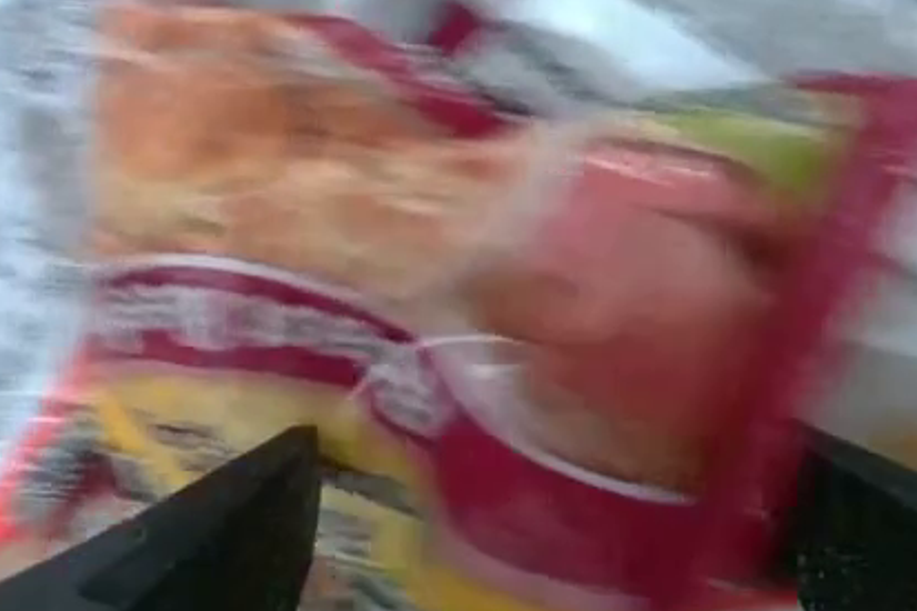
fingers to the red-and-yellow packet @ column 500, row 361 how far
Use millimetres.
27

